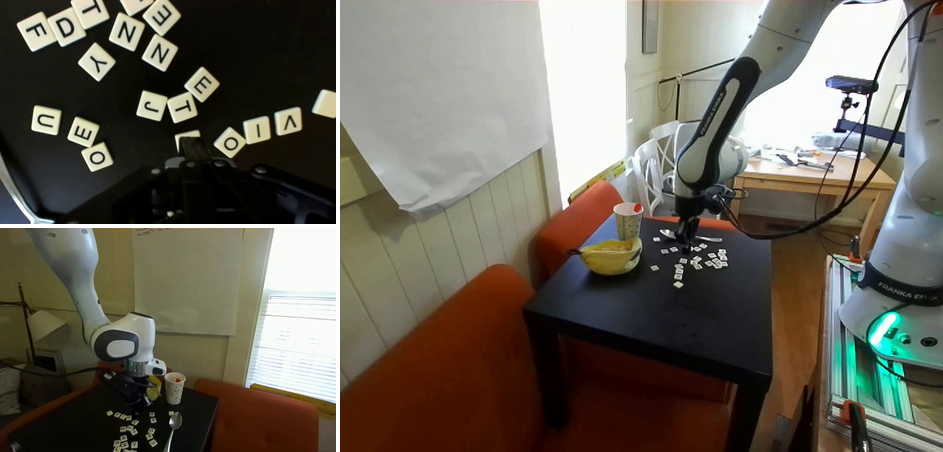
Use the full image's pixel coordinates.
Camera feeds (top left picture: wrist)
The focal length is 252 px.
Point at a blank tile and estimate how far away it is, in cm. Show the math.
Location: (329, 104)
Opposite edges: (323, 116), (334, 92)
Size in pixels = √((334 - 323)² + (116 - 92)²) = 26 px
Real size ≈ 1.9 cm
Distance from the camera = focal length × real size / size in pixels = 252 × 1.9 / 26 = 18.4 cm
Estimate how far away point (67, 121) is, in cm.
18.5
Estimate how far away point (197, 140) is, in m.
0.162
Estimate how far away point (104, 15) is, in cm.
16.2
